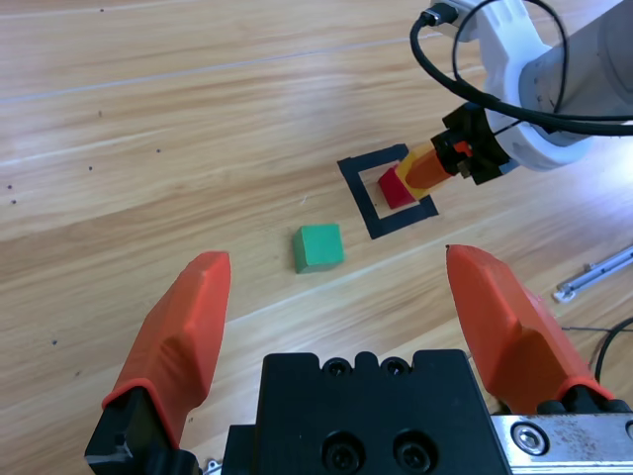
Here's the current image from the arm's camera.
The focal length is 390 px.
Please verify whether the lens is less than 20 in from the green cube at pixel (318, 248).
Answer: Yes.
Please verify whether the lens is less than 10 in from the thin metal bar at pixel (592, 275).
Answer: No.
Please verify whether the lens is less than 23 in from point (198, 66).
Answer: Yes.
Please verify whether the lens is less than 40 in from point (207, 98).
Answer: Yes.
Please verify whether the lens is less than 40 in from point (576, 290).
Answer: Yes.
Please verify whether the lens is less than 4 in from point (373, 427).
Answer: Yes.
